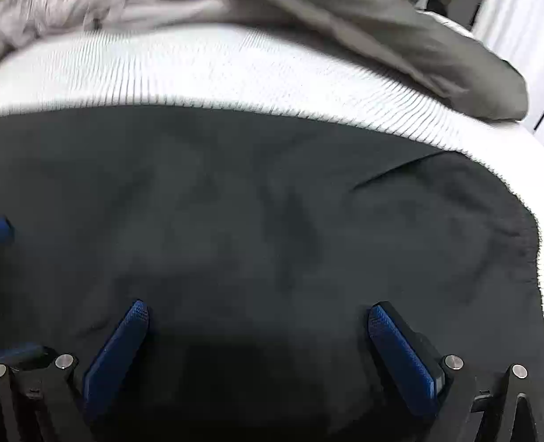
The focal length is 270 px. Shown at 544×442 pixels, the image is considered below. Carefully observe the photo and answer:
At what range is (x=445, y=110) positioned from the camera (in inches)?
13.93

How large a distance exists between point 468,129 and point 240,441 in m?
0.466

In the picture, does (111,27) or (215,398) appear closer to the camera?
(215,398)

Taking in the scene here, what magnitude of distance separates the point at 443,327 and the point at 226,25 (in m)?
0.634

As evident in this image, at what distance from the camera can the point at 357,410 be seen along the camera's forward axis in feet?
0.317

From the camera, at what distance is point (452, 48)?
0.310m

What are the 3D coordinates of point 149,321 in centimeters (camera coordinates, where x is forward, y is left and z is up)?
(10.3, 5.3, -4.4)

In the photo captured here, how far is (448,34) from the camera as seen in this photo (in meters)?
0.308

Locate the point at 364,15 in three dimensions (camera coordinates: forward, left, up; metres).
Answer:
(0.322, -0.153, 0.325)

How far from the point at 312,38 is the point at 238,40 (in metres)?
0.149

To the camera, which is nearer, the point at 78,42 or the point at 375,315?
the point at 375,315

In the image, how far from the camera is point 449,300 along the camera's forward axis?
12.2 cm

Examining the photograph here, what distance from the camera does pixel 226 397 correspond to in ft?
0.310

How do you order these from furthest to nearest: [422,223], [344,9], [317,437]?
1. [344,9]
2. [422,223]
3. [317,437]

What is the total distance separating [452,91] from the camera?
0.353m

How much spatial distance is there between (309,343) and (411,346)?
46 millimetres

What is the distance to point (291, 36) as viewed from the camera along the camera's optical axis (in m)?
0.453

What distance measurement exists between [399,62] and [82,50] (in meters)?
0.600

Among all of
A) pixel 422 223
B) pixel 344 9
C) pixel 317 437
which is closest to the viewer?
pixel 317 437

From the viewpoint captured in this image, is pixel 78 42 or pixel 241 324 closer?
pixel 241 324

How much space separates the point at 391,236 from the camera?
143mm

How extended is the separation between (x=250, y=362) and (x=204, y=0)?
2.123ft

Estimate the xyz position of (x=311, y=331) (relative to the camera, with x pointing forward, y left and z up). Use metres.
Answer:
(0.113, -0.018, -0.048)
